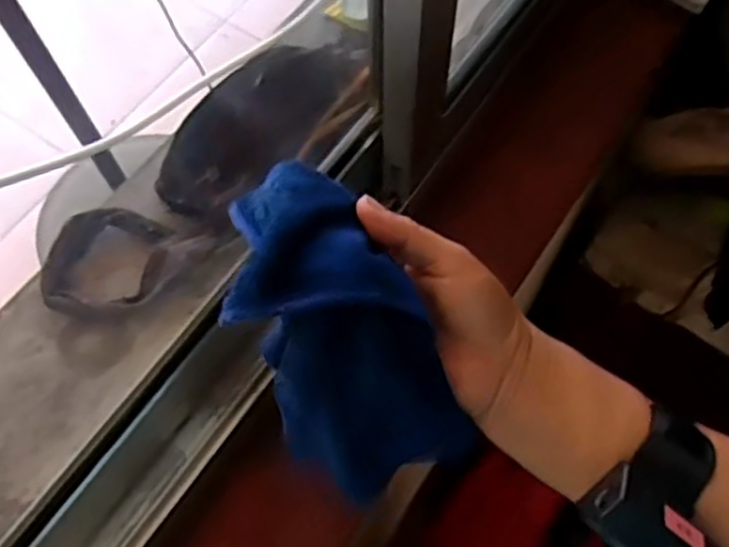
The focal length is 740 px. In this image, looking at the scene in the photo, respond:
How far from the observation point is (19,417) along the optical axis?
56.2 centimetres

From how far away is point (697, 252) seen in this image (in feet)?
2.63

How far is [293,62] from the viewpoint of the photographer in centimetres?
65.1

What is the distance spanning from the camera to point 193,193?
0.62 m

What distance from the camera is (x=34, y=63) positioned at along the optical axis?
3.613 feet

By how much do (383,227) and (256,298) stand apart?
0.248 feet

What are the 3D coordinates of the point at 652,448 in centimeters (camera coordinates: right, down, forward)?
(13.9, 8.5, 35.2)

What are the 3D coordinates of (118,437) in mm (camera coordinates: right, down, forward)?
(-154, 103, 474)

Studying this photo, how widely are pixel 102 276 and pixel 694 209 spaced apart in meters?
0.62

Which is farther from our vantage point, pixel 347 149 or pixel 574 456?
pixel 347 149

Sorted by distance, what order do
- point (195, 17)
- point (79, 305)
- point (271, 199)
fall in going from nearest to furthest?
point (271, 199), point (79, 305), point (195, 17)

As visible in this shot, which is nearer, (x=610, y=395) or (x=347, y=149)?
(x=610, y=395)

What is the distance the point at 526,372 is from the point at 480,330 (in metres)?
0.03

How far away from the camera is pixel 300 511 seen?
531mm

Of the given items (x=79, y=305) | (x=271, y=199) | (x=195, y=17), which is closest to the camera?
(x=271, y=199)

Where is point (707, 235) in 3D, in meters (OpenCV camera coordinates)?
(0.382, -0.042, 0.804)

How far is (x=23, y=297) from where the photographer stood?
0.59 meters

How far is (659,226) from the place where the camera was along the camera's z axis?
0.81 m

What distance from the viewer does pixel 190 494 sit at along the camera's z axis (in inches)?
20.01

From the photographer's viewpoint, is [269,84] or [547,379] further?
[269,84]

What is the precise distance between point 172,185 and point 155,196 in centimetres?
1.7

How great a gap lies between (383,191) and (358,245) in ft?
0.86

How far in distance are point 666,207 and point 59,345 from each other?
628 millimetres
